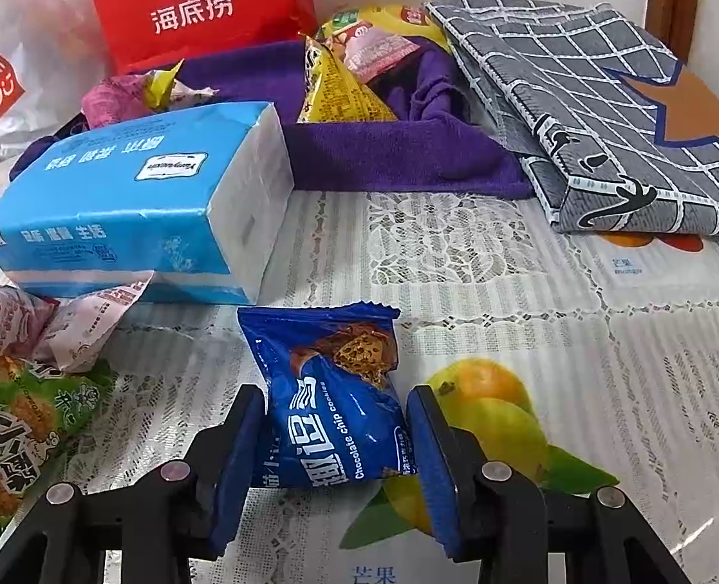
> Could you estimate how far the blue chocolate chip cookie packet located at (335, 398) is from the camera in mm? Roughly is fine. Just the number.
108
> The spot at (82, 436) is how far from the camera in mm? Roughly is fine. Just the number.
121
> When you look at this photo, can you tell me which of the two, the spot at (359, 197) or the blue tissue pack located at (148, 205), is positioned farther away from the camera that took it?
spot at (359, 197)
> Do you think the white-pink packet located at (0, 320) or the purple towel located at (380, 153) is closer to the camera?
white-pink packet
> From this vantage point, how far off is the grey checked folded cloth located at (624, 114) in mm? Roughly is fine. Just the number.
227
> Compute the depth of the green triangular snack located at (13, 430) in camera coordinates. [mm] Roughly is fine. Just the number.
90
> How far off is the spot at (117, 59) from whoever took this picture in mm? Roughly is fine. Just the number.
334
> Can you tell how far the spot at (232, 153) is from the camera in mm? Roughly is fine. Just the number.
134
